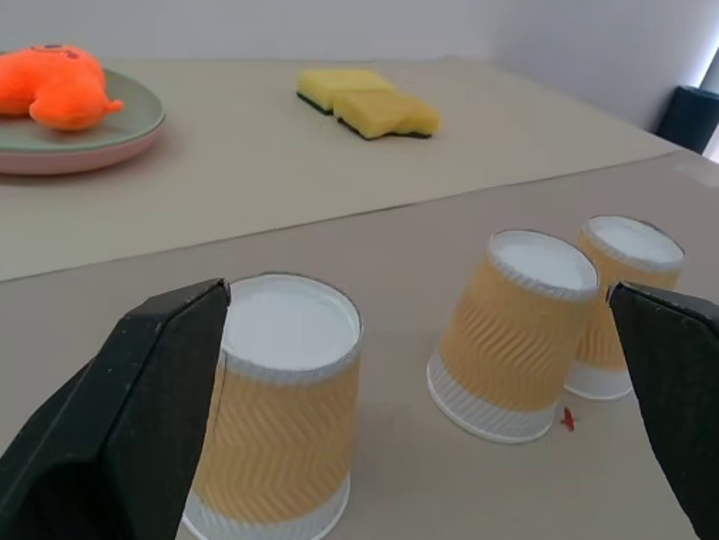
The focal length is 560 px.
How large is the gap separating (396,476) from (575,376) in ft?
0.409

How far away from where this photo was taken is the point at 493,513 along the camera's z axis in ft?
0.777

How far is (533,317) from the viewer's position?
24.2cm

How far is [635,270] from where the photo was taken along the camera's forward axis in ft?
0.905

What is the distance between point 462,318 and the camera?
0.270m

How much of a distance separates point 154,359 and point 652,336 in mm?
73

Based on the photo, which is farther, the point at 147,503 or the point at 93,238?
the point at 93,238

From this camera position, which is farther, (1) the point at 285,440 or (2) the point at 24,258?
(2) the point at 24,258

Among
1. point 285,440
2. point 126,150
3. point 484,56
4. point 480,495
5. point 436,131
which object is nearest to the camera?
point 285,440

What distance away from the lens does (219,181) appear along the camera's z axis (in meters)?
0.447

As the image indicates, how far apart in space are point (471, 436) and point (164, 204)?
0.876ft

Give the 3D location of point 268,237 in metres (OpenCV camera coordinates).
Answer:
(-0.063, -0.023, 0.391)

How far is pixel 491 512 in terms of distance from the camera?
0.779ft

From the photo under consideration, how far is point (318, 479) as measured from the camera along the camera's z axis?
200 mm

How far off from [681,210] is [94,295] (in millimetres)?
571

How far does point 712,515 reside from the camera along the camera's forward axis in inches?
2.80

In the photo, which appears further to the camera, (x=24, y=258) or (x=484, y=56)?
(x=484, y=56)

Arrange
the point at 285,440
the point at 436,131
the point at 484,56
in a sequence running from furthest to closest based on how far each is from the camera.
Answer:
the point at 484,56
the point at 436,131
the point at 285,440

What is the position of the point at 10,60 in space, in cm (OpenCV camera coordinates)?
(-26.8, -16.1, 43.1)

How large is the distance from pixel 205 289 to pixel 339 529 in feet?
0.525

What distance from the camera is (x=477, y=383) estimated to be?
0.264 meters

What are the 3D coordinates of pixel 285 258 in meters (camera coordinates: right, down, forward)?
(-0.049, -0.008, 0.375)
